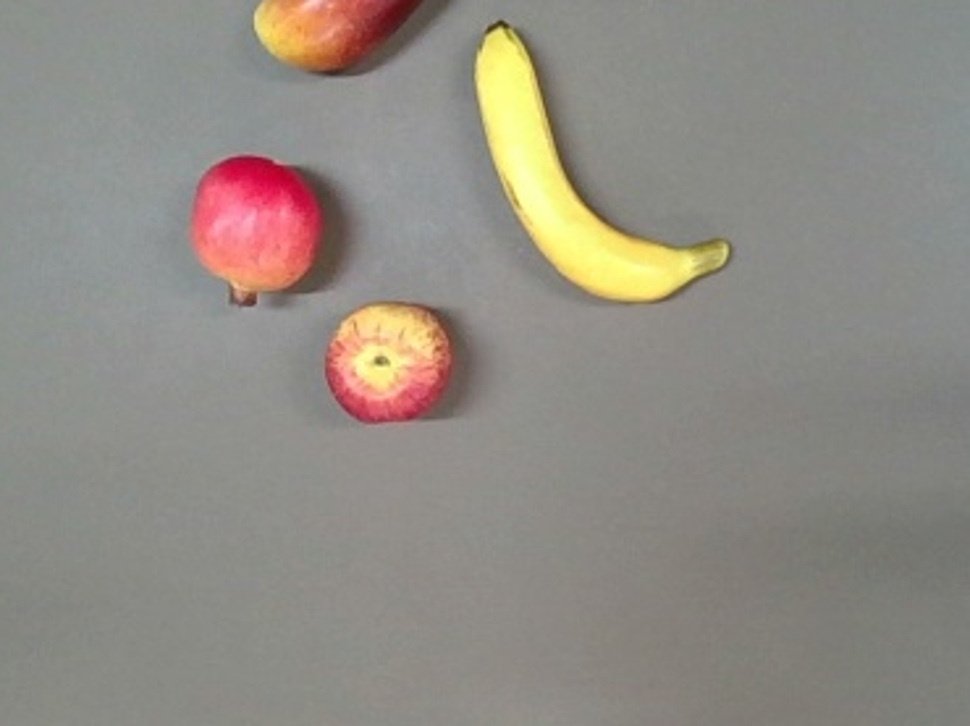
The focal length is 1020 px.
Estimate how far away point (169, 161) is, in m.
0.644
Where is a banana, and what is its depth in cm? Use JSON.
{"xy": [604, 260], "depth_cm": 58.7}
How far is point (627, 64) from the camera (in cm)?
60.3
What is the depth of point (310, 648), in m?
0.688
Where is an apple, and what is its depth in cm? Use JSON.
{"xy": [389, 352], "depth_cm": 58.2}
